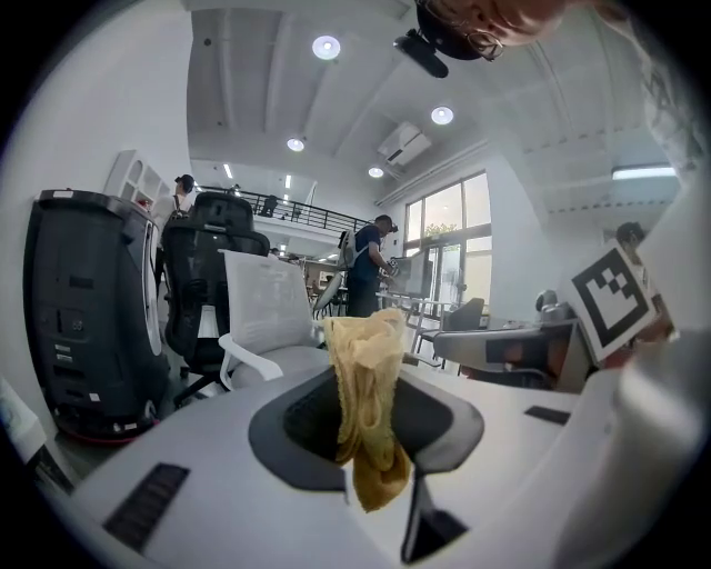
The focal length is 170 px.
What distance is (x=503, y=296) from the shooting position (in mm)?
2937

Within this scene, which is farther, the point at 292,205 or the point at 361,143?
the point at 292,205

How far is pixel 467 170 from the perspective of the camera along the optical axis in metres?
3.775

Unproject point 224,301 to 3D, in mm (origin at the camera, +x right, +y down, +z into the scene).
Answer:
(-631, 92, 673)

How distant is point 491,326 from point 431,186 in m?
4.523

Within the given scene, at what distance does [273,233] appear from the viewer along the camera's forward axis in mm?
5182

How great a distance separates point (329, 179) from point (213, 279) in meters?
6.254

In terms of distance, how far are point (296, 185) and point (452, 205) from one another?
539.0 centimetres

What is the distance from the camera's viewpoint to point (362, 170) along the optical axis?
5751 millimetres

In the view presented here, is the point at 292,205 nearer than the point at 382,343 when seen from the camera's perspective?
No

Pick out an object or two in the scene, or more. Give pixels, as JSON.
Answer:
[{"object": "cloth", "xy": [366, 399]}]

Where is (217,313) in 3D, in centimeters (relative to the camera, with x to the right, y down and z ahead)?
(-65.5, 14.7, 64.1)

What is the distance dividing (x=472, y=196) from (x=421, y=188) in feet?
6.026

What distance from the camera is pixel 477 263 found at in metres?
3.771

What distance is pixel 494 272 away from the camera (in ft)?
10.362

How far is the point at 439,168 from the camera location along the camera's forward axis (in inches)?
162.47

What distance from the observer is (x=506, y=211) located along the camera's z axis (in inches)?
114.53

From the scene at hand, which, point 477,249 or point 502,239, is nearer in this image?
point 502,239
